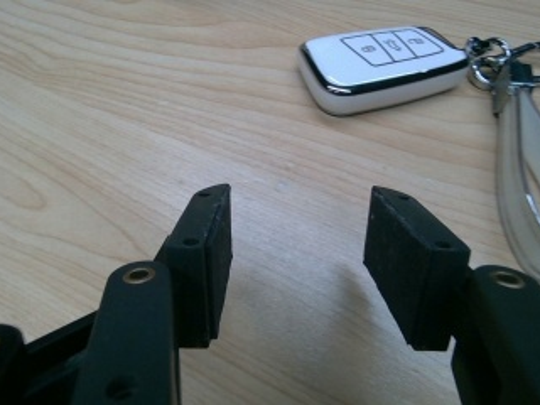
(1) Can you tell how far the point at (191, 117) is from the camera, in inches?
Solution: 6.1 in
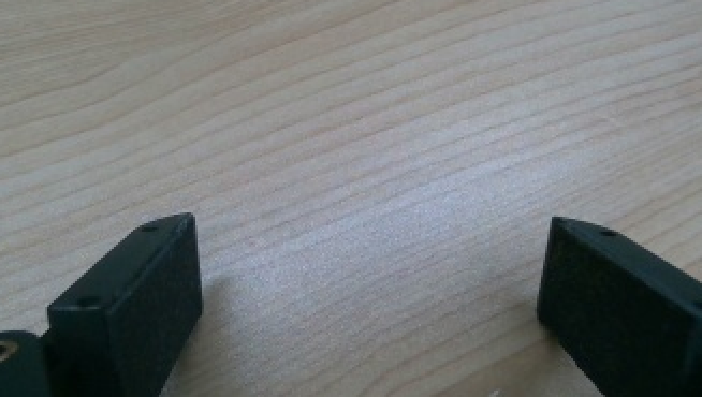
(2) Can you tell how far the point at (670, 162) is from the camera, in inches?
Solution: 5.3 in
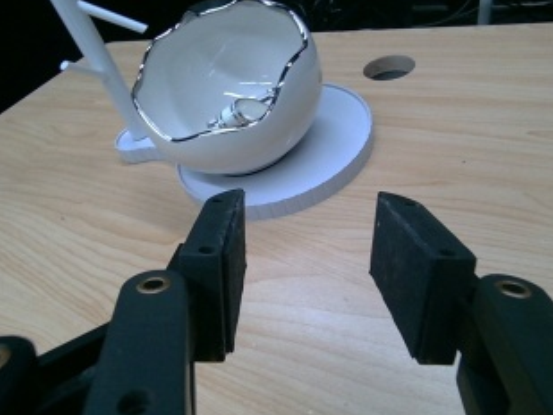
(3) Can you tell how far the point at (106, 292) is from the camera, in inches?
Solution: 10.7 in
